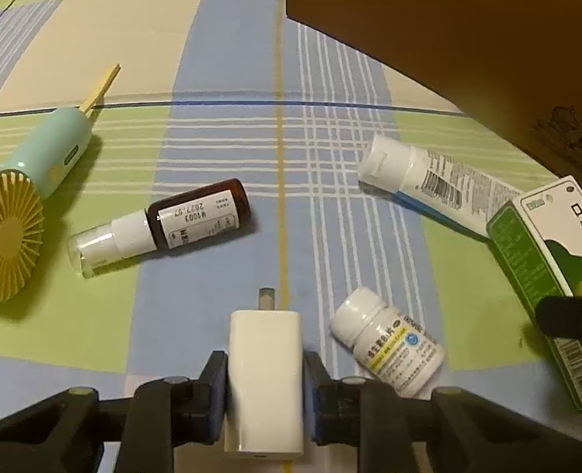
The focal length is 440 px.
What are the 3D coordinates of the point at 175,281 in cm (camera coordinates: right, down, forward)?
(-5.4, 2.1, 20.0)

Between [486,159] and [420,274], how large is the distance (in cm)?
10.4

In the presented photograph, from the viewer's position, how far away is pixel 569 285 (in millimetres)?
173

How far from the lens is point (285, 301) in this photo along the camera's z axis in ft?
0.655

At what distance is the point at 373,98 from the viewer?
0.281 metres

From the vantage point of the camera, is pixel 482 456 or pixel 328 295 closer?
pixel 482 456

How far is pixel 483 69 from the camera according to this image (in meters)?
0.249

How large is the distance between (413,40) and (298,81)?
85 millimetres

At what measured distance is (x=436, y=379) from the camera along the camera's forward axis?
182mm

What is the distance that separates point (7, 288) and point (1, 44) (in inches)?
10.67

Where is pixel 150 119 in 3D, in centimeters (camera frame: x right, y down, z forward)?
(-8.7, -7.4, 25.7)

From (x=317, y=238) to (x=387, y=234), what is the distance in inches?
1.47

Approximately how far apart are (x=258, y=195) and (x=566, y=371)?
18.4cm

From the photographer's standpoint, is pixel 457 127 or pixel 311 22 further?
pixel 311 22

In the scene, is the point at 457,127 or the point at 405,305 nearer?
the point at 405,305

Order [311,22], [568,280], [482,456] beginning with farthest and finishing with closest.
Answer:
[311,22], [568,280], [482,456]

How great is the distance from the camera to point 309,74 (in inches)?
11.35

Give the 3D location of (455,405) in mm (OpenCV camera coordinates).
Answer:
(37, 37, 86)

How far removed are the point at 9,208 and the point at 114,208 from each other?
2.49 inches

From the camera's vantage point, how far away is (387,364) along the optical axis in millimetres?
163

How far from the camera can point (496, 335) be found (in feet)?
0.641

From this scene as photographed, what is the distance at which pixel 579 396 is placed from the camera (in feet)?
0.553

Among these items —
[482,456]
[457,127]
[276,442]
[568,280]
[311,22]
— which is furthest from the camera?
[311,22]
